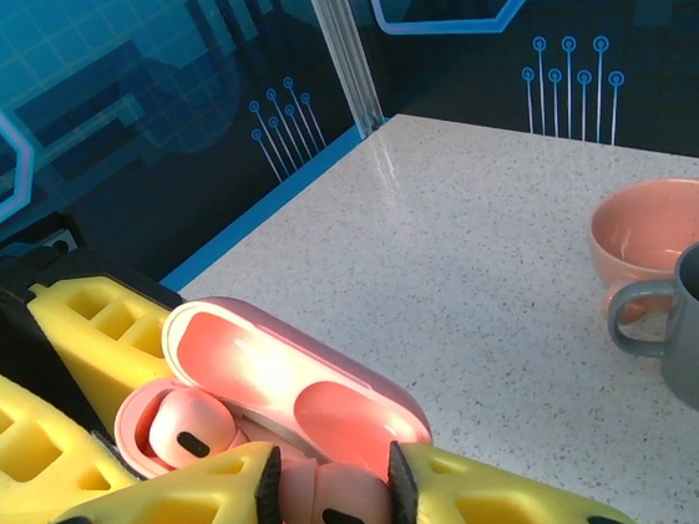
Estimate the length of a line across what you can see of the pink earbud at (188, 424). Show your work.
Physical size: about 1.6 cm
Opposite edges: (148, 442), (227, 408)
Size in the image = sqrt((227 - 148)^2 + (442 - 408)^2) = 86 px
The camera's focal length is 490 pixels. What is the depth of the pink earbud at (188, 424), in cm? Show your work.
Depth = focal length * physical size / size in the image = 490 * 1.6 / 86 = 9.1 cm
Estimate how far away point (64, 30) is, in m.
0.587
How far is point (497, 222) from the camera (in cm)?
57.9
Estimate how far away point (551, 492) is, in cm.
6.9
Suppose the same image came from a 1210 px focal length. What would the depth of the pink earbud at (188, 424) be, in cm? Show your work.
Depth = focal length * physical size / size in the image = 1210 * 1.6 / 86 = 22.5 cm
